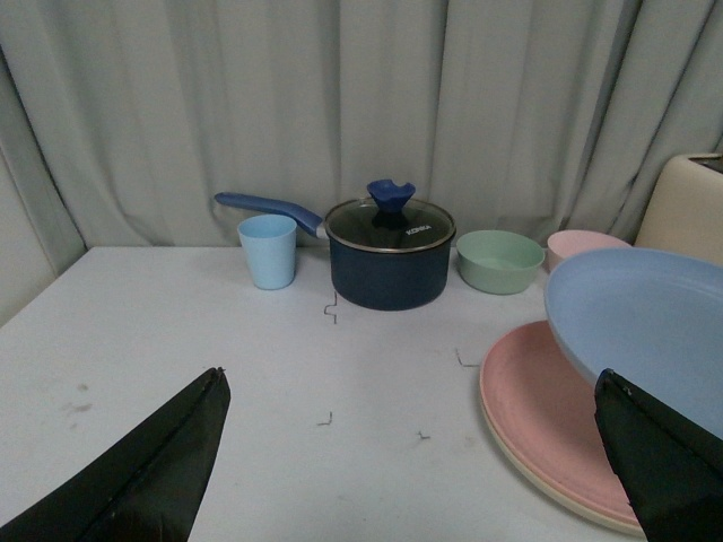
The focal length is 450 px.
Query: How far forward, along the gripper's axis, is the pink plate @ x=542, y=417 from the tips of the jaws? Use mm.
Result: ~210mm
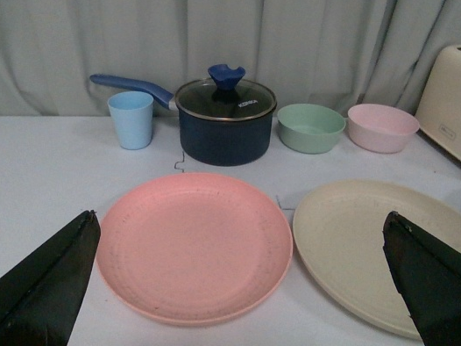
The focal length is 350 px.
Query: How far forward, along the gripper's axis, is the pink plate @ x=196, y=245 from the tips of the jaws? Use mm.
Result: ~229mm
